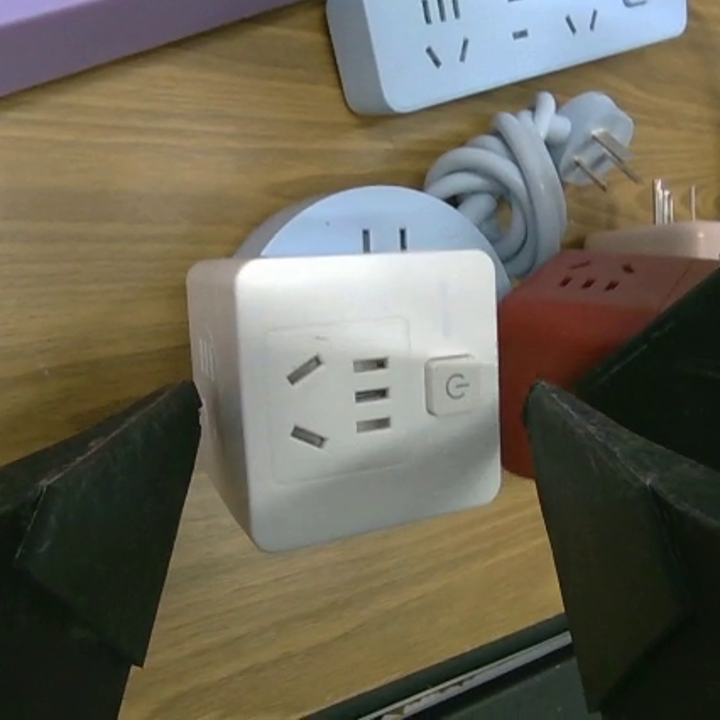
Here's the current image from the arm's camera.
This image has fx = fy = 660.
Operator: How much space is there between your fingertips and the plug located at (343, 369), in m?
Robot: 0.018m
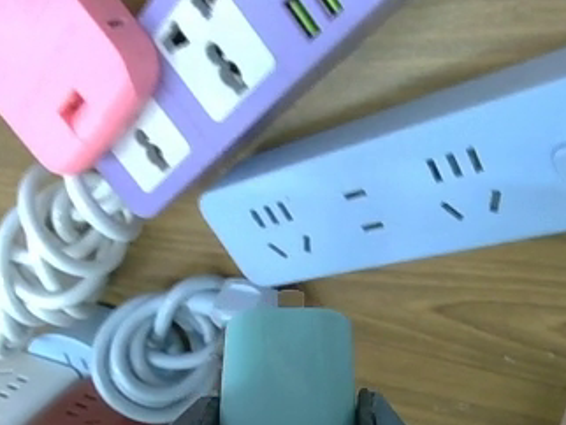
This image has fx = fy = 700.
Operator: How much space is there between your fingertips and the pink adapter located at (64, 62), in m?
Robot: 0.145m
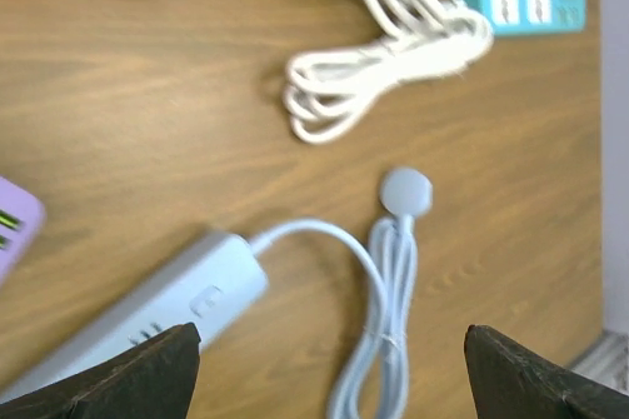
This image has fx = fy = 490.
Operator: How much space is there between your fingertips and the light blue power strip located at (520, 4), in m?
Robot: 0.380m
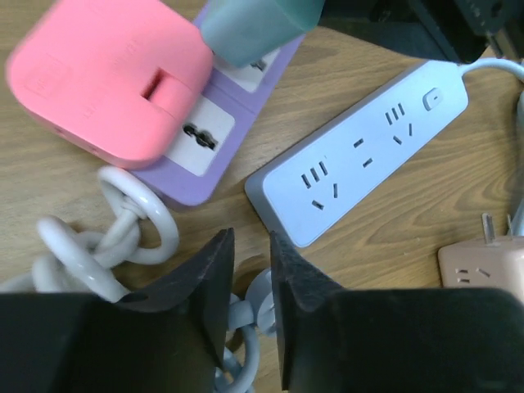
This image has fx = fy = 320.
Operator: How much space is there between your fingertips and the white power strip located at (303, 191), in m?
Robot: 0.035m
